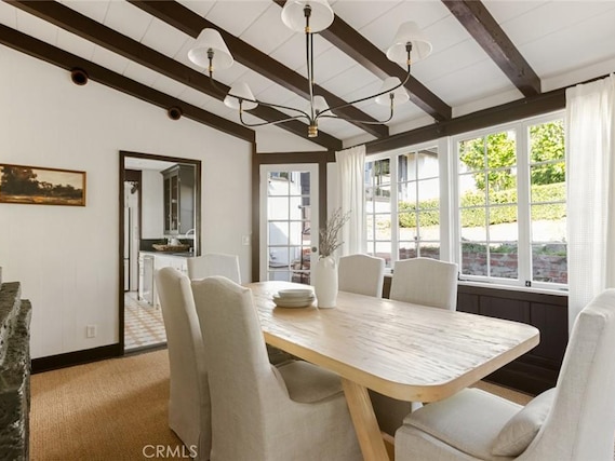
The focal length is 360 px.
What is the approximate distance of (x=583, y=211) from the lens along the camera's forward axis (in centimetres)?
234

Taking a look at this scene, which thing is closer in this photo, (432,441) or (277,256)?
(432,441)

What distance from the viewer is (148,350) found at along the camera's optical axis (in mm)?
3758

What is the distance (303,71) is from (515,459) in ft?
9.83

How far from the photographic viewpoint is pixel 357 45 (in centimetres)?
250

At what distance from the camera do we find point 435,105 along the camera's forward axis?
3.15 meters

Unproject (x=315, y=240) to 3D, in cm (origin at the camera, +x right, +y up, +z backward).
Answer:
(10, -12, -437)

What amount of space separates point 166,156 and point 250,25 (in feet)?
5.95

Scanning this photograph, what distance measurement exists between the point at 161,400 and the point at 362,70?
9.84ft

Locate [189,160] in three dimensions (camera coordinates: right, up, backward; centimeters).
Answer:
(-132, 79, -407)

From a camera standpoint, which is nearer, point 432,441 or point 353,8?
point 432,441

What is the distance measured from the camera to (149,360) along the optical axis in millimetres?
3491

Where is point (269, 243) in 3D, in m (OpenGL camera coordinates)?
(-0.46, -0.16, -4.44)

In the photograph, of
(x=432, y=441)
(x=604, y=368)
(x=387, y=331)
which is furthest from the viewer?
(x=387, y=331)

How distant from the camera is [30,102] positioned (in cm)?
324

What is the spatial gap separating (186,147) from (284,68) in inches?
62.7

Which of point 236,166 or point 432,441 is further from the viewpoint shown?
point 236,166

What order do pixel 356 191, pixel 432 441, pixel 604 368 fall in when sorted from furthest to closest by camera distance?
pixel 356 191, pixel 432 441, pixel 604 368

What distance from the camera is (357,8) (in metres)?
2.29

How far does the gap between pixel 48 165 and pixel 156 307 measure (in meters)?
2.84

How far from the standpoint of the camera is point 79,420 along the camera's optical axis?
2.37 meters

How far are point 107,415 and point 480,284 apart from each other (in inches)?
116

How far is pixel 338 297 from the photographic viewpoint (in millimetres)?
2425
